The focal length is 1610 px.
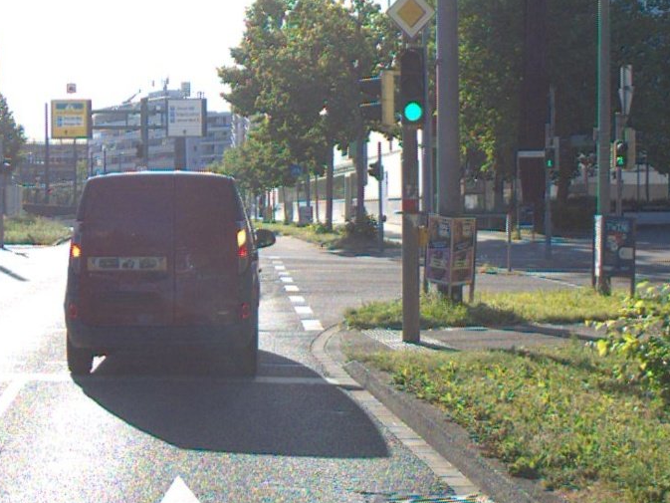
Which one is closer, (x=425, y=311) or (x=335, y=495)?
(x=335, y=495)

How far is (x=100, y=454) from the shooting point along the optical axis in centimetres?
974

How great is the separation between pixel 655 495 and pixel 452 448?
268 centimetres

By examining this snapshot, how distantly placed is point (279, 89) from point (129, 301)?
45233 millimetres

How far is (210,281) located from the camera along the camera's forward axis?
45.3ft

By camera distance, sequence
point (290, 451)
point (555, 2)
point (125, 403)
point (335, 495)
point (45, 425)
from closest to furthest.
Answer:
point (335, 495) < point (290, 451) < point (45, 425) < point (125, 403) < point (555, 2)

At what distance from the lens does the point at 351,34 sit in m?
57.0

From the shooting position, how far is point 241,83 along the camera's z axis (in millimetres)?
67100

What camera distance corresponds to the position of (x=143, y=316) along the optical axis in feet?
45.3

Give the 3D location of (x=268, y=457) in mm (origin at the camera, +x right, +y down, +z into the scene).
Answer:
(-413, 1198, 9856)

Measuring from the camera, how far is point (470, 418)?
34.8ft

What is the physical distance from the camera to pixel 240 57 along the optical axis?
221 ft

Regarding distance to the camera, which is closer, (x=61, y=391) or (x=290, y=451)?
(x=290, y=451)

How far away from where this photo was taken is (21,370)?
14791 millimetres

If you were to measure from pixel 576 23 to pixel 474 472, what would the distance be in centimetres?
5750

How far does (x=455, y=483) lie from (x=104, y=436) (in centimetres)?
274

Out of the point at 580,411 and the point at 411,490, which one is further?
the point at 580,411

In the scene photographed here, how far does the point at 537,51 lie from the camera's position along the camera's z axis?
6398 centimetres

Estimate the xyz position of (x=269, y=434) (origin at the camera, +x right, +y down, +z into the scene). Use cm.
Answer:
(-45, 118, 1091)

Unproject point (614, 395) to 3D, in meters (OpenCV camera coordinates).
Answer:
(1.97, 0.97, 11.63)

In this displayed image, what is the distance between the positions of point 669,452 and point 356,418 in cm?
356

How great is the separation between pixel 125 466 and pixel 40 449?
2.62 feet

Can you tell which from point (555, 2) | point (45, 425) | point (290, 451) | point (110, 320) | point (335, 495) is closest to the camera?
point (335, 495)
